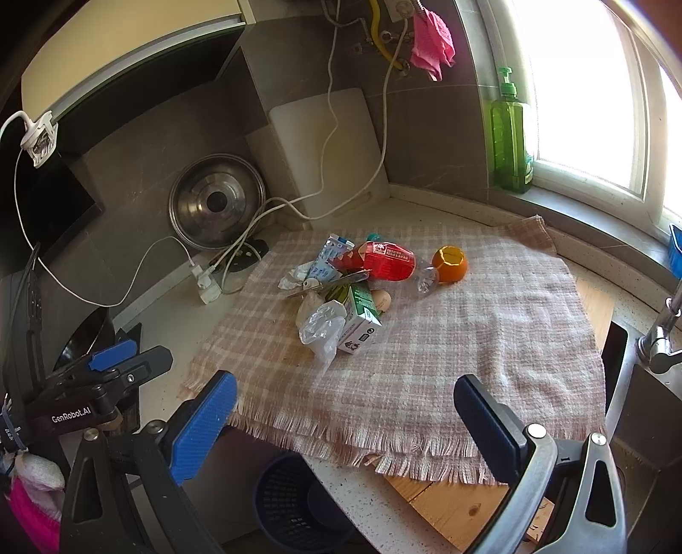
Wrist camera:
- the surface at (224, 178) or the surface at (363, 463) in front: the surface at (363, 463)
- the surface at (533, 135) depth from viewpoint: 393 mm
- farther of the surface at (325, 191) and the surface at (244, 413): the surface at (325, 191)
- the surface at (474, 290) / the surface at (533, 135) distance: 420 mm
- camera range to the surface at (474, 290): 378 mm
